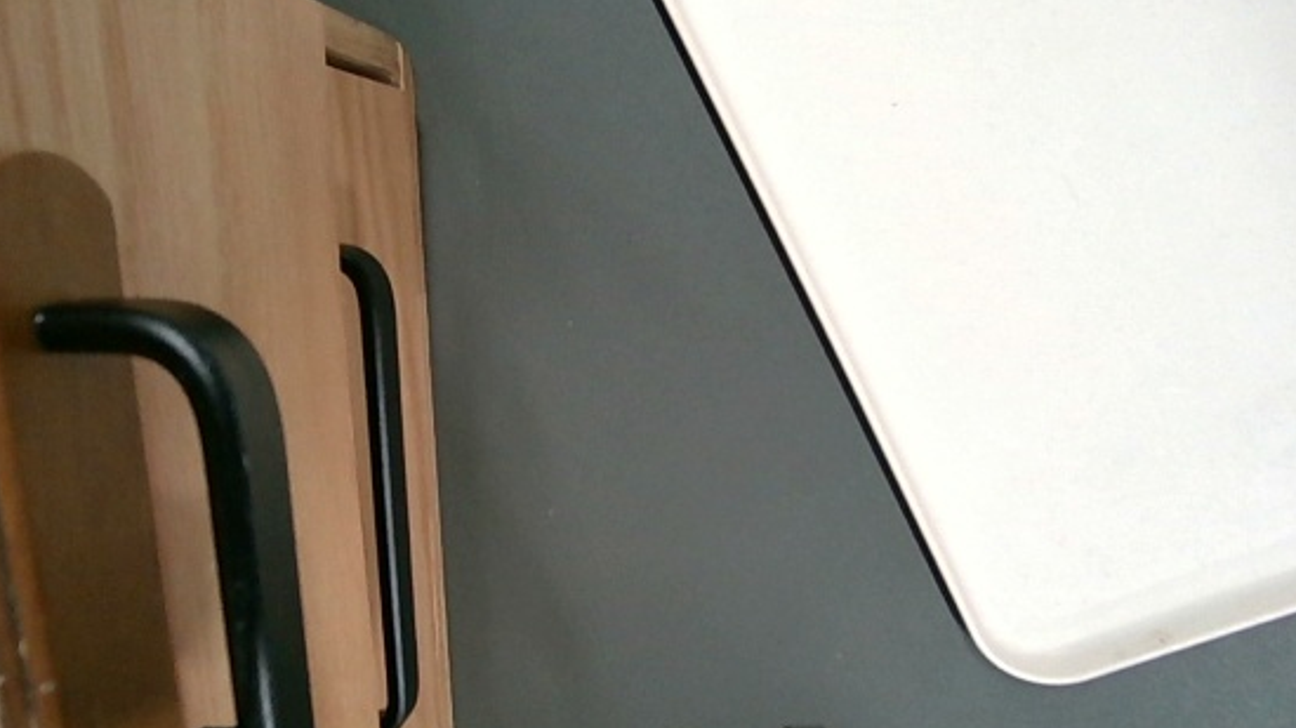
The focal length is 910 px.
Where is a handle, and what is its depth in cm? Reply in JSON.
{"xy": [371, 281], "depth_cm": 28.8}
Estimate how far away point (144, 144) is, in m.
0.176
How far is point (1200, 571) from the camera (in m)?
0.365
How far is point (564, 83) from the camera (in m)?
0.374
